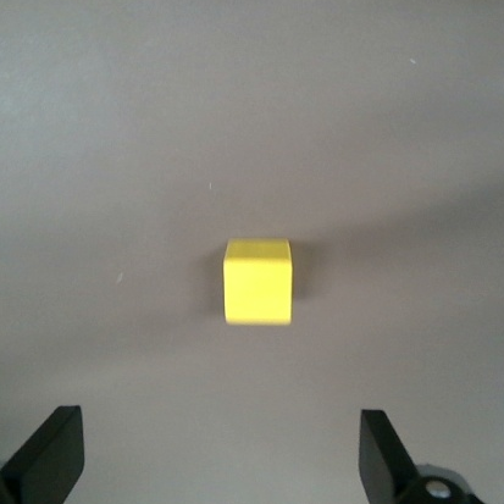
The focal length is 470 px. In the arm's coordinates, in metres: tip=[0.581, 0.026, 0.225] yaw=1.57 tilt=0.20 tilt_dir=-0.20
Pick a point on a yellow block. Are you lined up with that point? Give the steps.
Yellow block: pixel (258, 265)
Where the gripper would land: (251, 235)
Offset right in the picture: about 0.006 m
Offset up in the picture: about -0.011 m
Picture right, in the arm's axes = (cos(yaw), sin(yaw)) = (cos(1.57), sin(1.57)) = (0.001, 1.000)
Picture up, in the arm's axes = (-sin(yaw), cos(yaw)) = (-1.000, 0.001)
Move = offset right * picture right + offset up * picture up = 0.006 * (0.001, 1.000) + (-0.011) * (-1.000, 0.001) = (0.011, 0.006) m
Goal = tip + move = (0.581, 0.026) + (0.011, 0.006) = (0.592, 0.032) m
Length of the move = sqrt(0.011^2 + 0.006^2) = 0.013 m
Lined up (within 0.02 m)? 0.013 < 0.02, so yes
